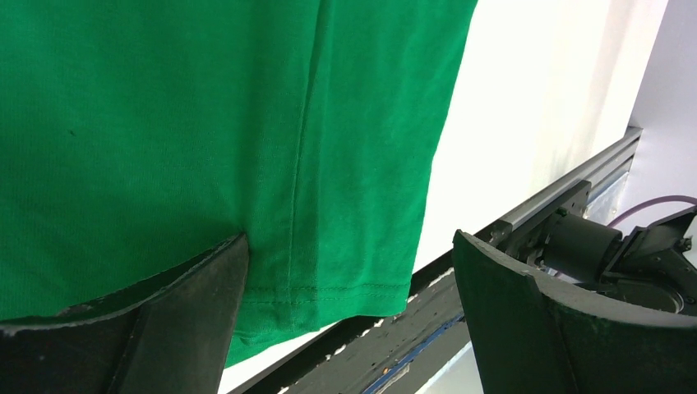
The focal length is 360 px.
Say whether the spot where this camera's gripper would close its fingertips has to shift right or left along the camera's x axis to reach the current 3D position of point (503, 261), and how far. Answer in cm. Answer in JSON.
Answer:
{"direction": "right", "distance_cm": 4.7}

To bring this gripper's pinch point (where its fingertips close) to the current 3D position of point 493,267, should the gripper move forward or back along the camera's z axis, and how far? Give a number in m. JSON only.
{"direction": "back", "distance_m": 0.044}

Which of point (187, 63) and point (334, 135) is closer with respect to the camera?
point (187, 63)

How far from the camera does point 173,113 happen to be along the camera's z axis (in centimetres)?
11.6

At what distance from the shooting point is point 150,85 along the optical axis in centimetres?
10.9

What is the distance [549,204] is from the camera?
0.37 m

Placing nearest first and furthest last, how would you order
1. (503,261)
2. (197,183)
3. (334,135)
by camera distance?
(503,261) < (197,183) < (334,135)

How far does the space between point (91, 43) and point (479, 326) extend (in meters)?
0.14

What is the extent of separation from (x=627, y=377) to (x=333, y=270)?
0.14 metres

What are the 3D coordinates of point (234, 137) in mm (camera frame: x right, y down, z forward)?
(-44, -23, 132)

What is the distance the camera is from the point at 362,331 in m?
0.24

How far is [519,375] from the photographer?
90 mm

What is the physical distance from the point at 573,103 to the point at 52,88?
0.38m

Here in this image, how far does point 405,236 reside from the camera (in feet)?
0.69

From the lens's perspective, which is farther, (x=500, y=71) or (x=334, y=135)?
(x=500, y=71)

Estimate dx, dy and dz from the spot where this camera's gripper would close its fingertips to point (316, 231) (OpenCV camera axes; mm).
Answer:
(-16, -3, 18)

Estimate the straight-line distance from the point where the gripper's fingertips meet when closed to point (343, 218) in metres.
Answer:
0.03

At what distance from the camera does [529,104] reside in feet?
0.92

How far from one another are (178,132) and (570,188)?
415mm

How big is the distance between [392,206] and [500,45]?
0.13 m

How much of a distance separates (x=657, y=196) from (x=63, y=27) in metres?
0.73

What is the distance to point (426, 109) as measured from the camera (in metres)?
0.19

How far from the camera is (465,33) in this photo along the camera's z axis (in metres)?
0.18

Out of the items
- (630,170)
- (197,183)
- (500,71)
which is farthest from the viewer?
(630,170)

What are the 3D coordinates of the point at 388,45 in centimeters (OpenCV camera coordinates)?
(1.5, -6.9, 15.9)

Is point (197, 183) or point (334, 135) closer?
point (197, 183)

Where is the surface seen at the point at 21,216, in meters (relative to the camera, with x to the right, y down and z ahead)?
(-0.095, 0.005, 0.101)
